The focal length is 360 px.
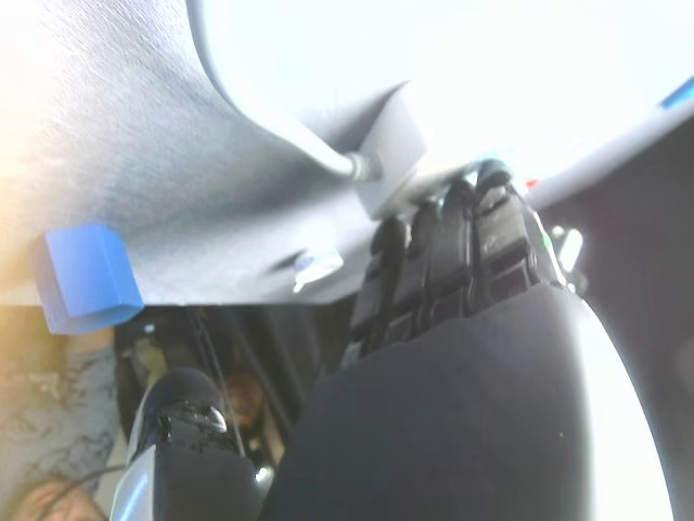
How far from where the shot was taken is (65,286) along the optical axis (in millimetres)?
135

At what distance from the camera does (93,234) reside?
0.14m

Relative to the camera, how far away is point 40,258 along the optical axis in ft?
0.46

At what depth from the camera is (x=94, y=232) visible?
0.15m

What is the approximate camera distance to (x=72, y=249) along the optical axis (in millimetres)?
140
